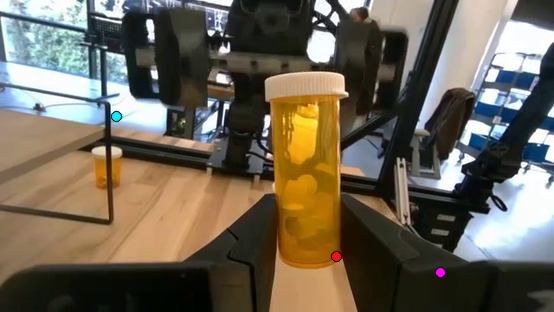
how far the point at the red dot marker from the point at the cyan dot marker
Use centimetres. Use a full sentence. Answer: The distance separating the point at the red dot marker and the point at the cyan dot marker is roughly 382.2 centimeters.
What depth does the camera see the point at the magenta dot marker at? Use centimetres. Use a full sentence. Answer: Relative to the camera, the point at the magenta dot marker sits at a depth of 4.6 centimeters.
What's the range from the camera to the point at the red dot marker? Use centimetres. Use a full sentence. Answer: Along the camera's viewing axis, the point at the red dot marker is 9.6 centimeters out.
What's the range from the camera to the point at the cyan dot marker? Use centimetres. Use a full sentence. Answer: The depth of the point at the cyan dot marker is 332.6 centimeters.
